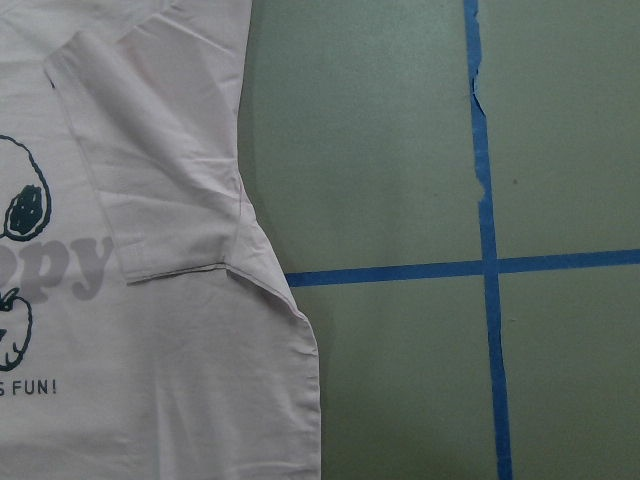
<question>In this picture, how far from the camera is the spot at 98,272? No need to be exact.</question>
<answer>About 328 mm from the camera.</answer>
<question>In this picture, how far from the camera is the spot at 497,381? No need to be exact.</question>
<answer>About 315 mm from the camera.</answer>
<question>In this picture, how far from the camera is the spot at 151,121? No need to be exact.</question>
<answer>About 332 mm from the camera.</answer>
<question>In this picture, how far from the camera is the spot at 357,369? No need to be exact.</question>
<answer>About 320 mm from the camera.</answer>
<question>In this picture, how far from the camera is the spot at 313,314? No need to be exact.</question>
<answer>About 323 mm from the camera.</answer>
